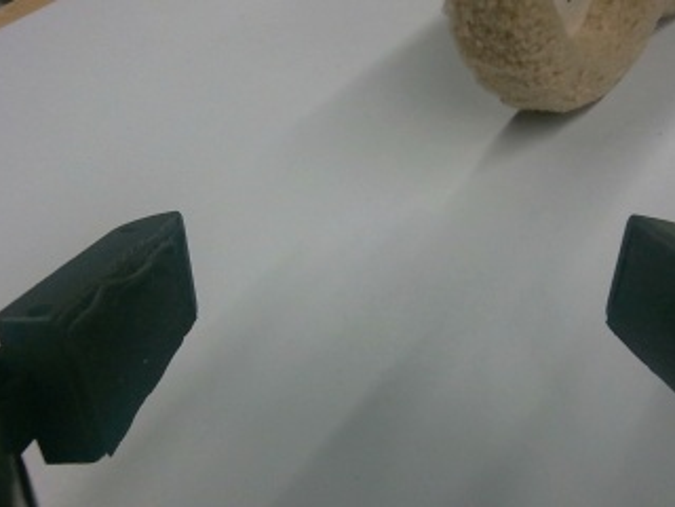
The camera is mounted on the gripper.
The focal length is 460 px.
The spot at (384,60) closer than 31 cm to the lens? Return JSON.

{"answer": true}

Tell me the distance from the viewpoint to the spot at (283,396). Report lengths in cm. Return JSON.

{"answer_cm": 13.8}

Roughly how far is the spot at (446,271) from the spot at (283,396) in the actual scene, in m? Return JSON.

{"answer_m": 0.066}

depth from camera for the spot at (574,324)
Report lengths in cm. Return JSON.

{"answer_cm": 13.4}

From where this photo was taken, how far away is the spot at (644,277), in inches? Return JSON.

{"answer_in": 3.0}

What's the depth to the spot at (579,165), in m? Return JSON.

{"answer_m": 0.171}

